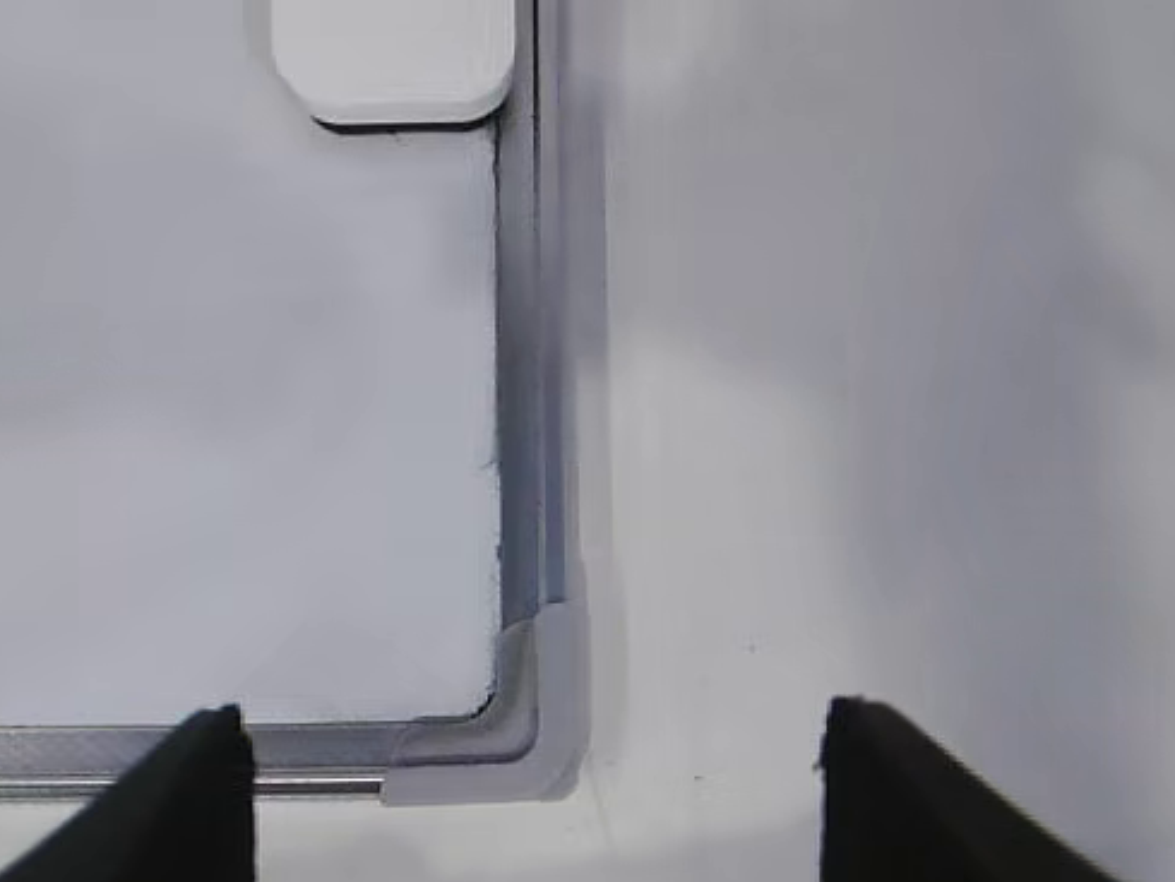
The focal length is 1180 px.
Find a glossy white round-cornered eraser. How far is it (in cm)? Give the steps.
Location: (366, 61)
Endpoints: (277, 63), (513, 63)
Size in pixels = 513 − 277 = 236 px
Physical size ≈ 5.9 cm
Distance from the camera = focal length × physical size ÷ size in pixels = 1180 × 5.9 ÷ 236 = 29.5 cm
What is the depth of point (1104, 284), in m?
0.33
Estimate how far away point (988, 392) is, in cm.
32.2
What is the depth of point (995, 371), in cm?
32.3
